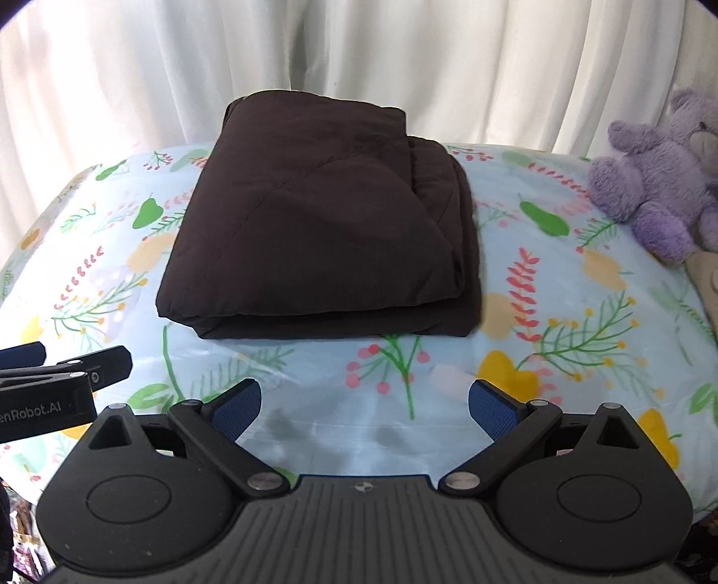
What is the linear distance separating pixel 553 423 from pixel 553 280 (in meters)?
0.28

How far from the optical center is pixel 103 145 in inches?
24.41

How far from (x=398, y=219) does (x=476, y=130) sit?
1.867 ft

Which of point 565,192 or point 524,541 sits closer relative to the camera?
point 524,541

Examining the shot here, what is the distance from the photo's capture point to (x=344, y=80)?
583 millimetres

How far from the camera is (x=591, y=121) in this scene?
52.2 centimetres

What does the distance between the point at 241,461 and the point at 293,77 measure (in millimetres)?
769

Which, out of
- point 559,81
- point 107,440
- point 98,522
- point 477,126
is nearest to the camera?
point 98,522

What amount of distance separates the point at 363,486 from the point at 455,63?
74.6cm

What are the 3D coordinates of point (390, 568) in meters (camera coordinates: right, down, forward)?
(0.007, 0.038, 0.037)

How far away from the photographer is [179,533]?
0.131 ft

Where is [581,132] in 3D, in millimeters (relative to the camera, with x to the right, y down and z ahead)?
(544, -394, 549)

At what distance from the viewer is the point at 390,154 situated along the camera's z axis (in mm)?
341

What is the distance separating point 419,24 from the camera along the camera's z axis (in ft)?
1.55

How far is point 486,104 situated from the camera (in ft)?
1.94

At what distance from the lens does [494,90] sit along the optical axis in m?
0.56

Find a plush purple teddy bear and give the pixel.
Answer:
[655,180]

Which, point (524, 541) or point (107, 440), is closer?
point (524, 541)
